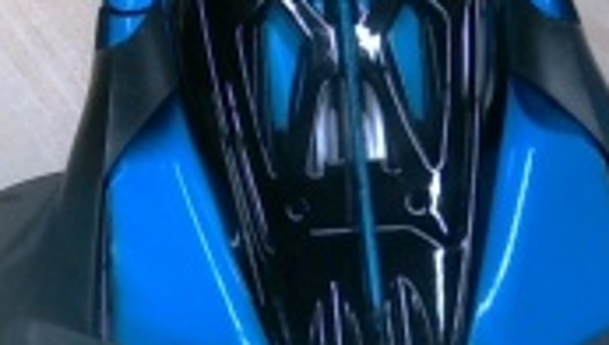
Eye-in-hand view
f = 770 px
relative depth the spot at pixel (51,47) wrt the spot at pixel (234,293): 2.0 in
measured distance the spot at pixel (234,293) to the spot at pixel (68,82): 2.5 in
d(the spot at pixel (491,61), the spot at pixel (473,332)): 1.2 in
the spot at pixel (117,336) distance to camera: 2.6 in
the spot at pixel (68,82) depth: 4.9 in
the spot at pixel (89,332) camera range: 2.6 in
